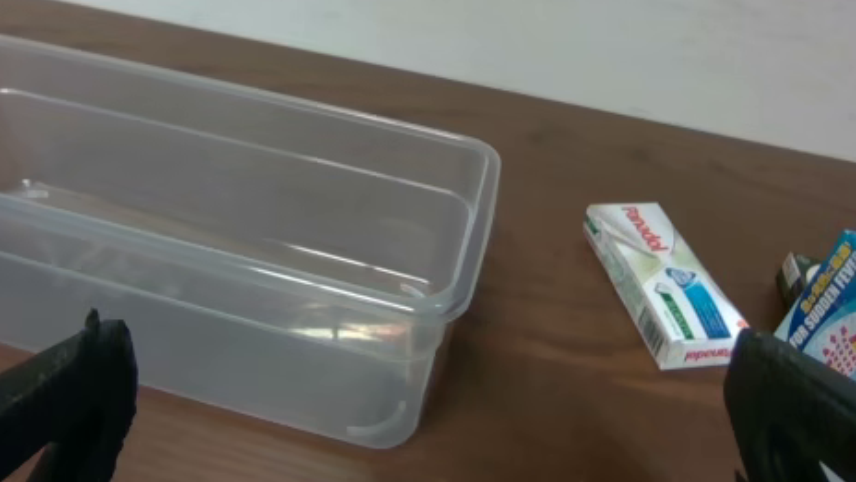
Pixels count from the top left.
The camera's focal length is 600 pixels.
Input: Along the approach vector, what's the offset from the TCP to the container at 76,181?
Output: 26.2 cm
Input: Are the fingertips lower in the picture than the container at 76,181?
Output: Yes
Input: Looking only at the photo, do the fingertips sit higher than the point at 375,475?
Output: Yes
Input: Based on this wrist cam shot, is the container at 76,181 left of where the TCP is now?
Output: Yes
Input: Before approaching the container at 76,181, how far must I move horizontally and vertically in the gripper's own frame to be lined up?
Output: Left 22.6 cm; down 10.1 cm
